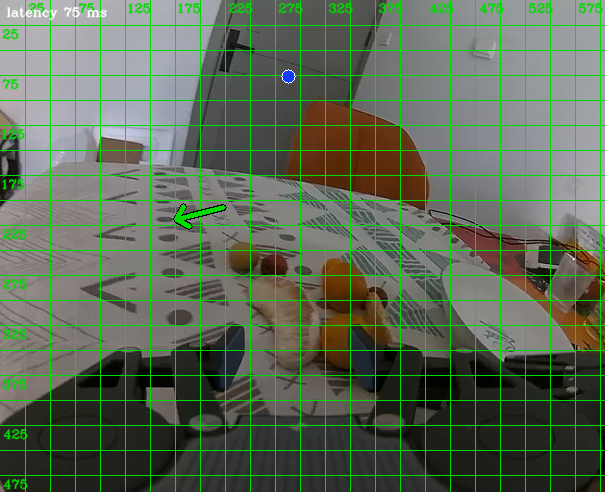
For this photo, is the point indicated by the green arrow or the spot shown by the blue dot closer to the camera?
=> point indicated by the green arrow
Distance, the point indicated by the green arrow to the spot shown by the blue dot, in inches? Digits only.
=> 59.4
